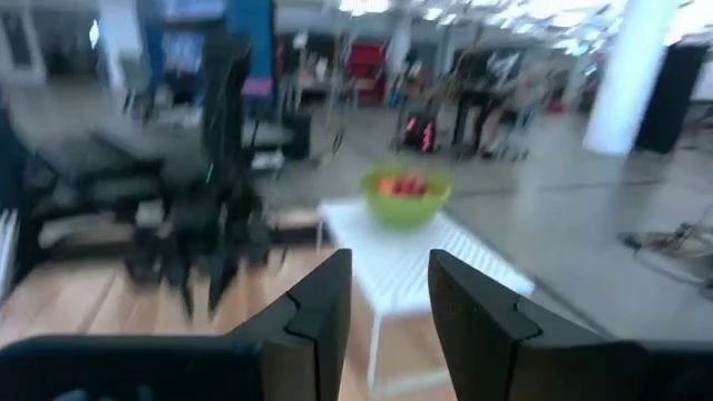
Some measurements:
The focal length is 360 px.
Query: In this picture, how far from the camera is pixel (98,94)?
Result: 4.80 m
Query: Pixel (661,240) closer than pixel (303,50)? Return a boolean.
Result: true
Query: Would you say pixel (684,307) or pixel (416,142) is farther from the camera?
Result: pixel (416,142)
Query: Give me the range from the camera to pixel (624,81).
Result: 5.43 m
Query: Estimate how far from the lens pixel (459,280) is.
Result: 0.08 m
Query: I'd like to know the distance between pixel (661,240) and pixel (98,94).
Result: 6.68 m
